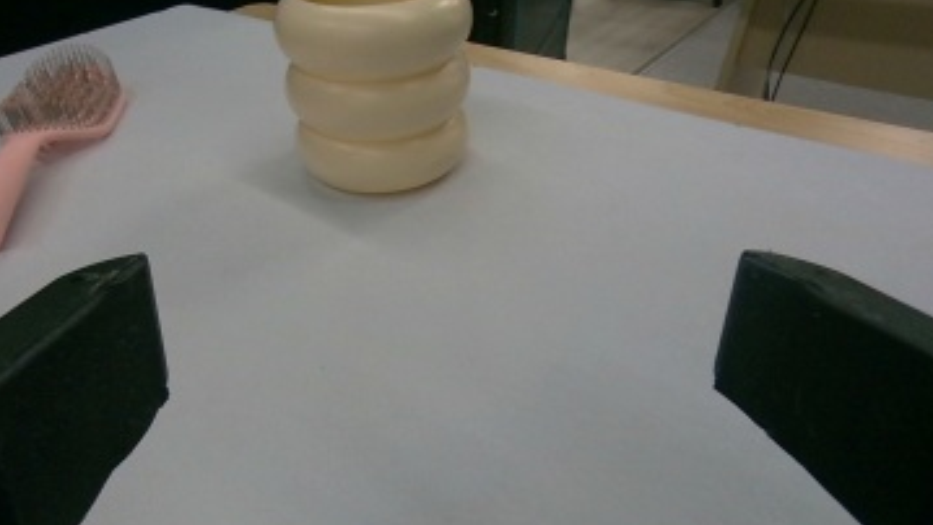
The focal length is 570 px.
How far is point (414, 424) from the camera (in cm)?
20.3
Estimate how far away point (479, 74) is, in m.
0.451
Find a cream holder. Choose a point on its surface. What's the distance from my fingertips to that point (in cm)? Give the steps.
Where the fingertips would meet: pixel (443, 316), depth ≈ 11.2 cm
Cream holder: pixel (370, 27), depth ≈ 25.9 cm
Ahead = object depth − fingertip depth = 25.9 − 11.2 = 14.7 cm
Right of the fingertips ≈ -2.2 cm
Down from the fingertips ≈ -12.4 cm
Total distance = √(ahead² + right² + down²) = √(14.7² + (-2.2)² + (-12.4)²) = 19.4 cm
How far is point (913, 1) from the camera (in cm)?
110.0
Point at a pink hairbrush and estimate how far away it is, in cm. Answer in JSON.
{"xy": [66, 105], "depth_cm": 40.2}
